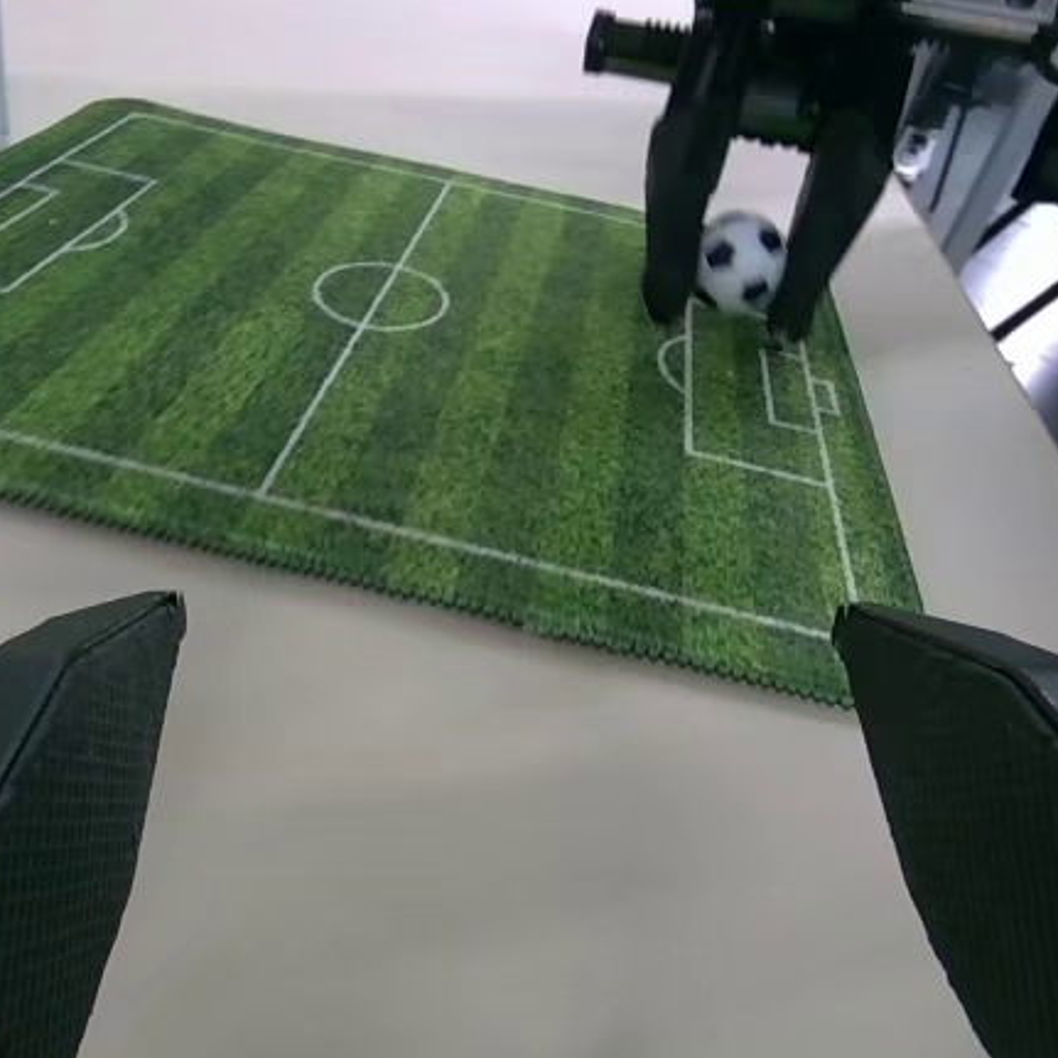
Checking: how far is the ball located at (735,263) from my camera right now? 22.6 centimetres
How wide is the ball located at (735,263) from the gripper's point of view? 1.9 centimetres
